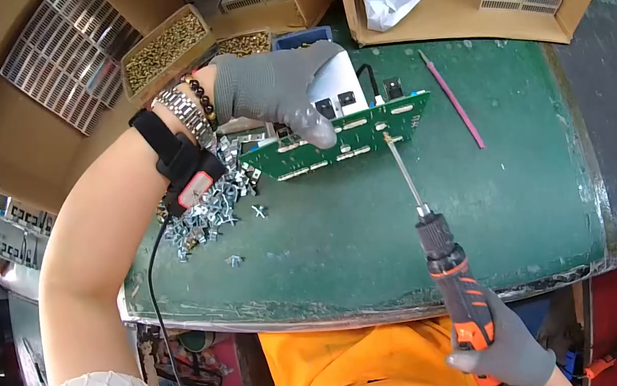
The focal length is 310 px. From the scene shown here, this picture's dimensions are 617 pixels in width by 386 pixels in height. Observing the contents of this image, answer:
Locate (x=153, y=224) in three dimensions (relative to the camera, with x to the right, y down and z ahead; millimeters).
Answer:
(-266, 53, 484)

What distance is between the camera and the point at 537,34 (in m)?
0.392

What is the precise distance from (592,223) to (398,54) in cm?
40.4

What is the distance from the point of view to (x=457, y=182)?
15.12 inches

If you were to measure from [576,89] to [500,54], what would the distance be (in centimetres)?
15.2

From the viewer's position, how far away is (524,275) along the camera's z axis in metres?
0.330

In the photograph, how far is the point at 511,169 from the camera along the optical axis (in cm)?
36.7

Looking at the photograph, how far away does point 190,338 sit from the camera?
652mm

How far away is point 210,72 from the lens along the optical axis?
23.4 cm

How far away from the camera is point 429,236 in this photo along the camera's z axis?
10.67 inches

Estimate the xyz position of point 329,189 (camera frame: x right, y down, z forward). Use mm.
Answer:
(28, -5, 429)

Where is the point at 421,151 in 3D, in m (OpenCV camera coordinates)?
(0.154, -0.058, 0.406)

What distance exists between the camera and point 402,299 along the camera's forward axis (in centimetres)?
36.6

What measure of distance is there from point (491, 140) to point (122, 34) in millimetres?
774

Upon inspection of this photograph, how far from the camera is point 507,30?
406mm
